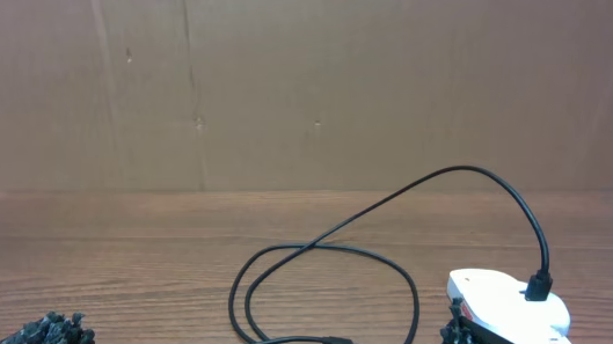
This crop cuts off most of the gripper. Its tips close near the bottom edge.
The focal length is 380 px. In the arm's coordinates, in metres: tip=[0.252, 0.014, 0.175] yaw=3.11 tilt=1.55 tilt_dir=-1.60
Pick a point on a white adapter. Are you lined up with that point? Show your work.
White adapter: at (530, 322)
Where the gripper would land if it went straight down: below the picture
Offset right in the picture ≈ 0.188 m
Offset up in the picture ≈ 0.138 m
Picture right, in the arm's axes = (cos(yaw), sin(yaw)) = (cos(3.11), sin(3.11)) = (-1.000, 0.032)
Picture up, in the arm's axes = (-sin(yaw), cos(yaw)) = (-0.032, -1.000)
Move = offset right × picture right + offset up × picture up = 0.188 × (-1.000, 0.032) + 0.138 × (-0.032, -1.000) = (-0.192, -0.132) m
New position = tip + move = (0.252, 0.014) + (-0.192, -0.132) = (0.060, -0.118) m
Distance to move = √((-0.192)² + (-0.132)²) = 0.233 m
Lined up (within 0.02 m)? 0.233 ≥ 0.02, so no
